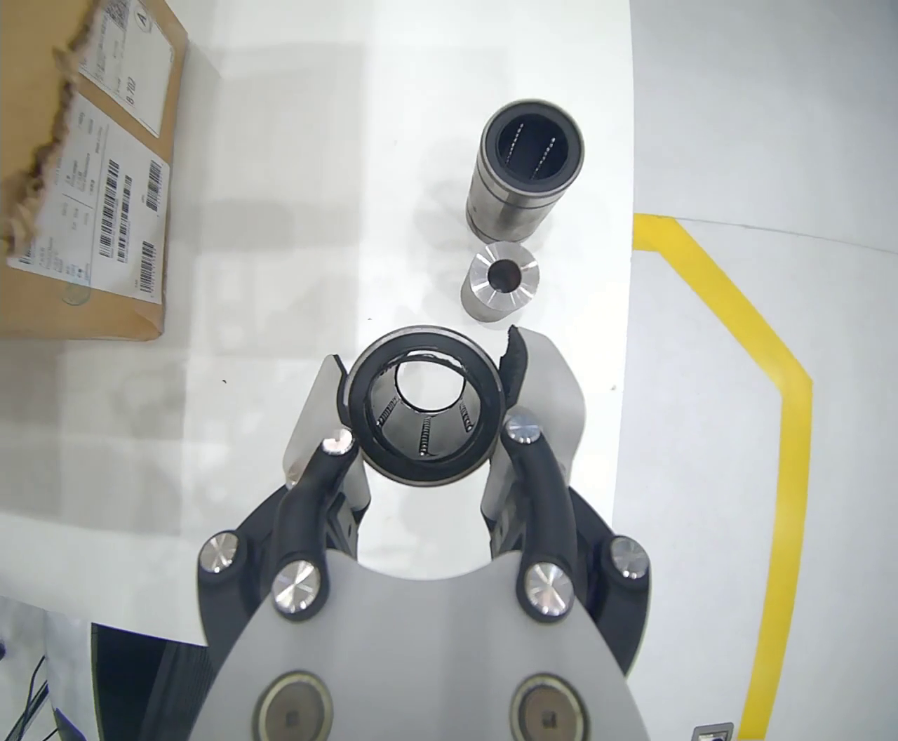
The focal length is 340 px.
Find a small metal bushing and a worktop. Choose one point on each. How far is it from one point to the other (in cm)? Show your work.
Small metal bushing: pixel (498, 281), depth ~ 18.1 cm
Worktop: pixel (279, 281), depth ~ 22.7 cm
Difference across the image ~ 14.1 cm
Depth difference = 22.7 - 18.1 = 4.6 cm
Straight-line distance = sqrt(difference across the image**2 + depth difference**2) = sqrt(14.1**2 + 4.6**2) = 14.8 cm
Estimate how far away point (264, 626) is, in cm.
5.2
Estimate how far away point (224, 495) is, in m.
0.223
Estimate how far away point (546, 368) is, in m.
0.094
